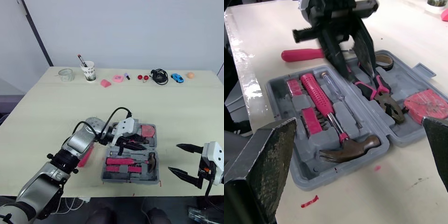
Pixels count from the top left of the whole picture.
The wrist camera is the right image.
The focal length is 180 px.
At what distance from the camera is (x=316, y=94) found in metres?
0.283

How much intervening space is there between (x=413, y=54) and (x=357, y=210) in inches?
13.27

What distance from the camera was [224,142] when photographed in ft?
1.191

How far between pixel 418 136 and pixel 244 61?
0.372m

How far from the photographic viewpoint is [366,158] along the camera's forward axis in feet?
0.686

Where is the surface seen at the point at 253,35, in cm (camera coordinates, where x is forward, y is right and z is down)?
(47.7, -21.5, -19.8)

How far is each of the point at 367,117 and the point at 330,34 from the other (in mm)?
116

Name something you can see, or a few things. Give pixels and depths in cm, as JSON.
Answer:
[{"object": "tape roll", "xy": [389, 61], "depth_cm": 34.5}, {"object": "pink-handled screwdriver", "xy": [303, 55], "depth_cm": 38.1}, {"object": "red tape measure", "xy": [427, 105], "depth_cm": 26.0}, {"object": "hammer", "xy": [349, 148], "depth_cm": 21.9}, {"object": "pliers", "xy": [382, 95], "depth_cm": 28.0}]

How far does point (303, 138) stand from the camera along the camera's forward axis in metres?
0.237

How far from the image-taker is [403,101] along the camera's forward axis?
0.277m

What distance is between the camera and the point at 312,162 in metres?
0.218

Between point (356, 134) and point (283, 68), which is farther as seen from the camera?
point (283, 68)

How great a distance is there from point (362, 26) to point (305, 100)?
0.130 meters

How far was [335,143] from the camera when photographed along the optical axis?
0.231m

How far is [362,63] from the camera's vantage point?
263 mm

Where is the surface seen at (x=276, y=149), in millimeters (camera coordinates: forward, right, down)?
(73, -24, 15)

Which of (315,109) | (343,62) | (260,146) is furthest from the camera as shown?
(315,109)

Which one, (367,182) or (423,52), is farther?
(423,52)
